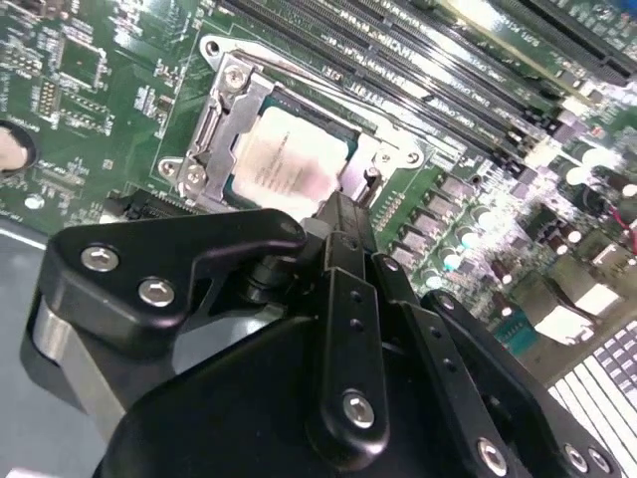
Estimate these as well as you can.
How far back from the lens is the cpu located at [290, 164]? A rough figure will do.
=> ~17 cm
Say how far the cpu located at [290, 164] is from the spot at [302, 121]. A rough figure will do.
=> ~2 cm
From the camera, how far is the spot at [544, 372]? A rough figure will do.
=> ~20 cm
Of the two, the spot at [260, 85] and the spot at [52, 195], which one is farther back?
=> The spot at [52, 195]
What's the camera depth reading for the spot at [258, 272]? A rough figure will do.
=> ~11 cm
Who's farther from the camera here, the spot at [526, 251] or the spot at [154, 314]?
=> The spot at [526, 251]
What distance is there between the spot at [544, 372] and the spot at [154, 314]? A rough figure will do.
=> ~21 cm
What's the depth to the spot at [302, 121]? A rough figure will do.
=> ~16 cm
